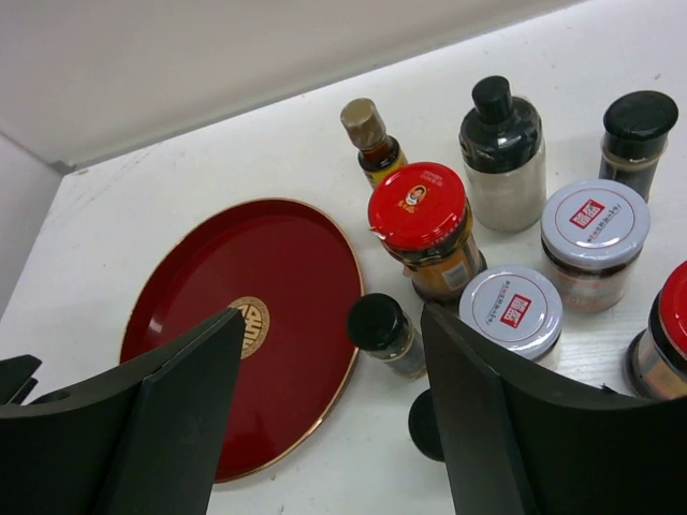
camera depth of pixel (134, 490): 7.5 cm
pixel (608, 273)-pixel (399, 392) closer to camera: pixel (608, 273)
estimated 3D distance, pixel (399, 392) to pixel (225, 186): 36.9 cm
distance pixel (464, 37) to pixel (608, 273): 39.2 cm
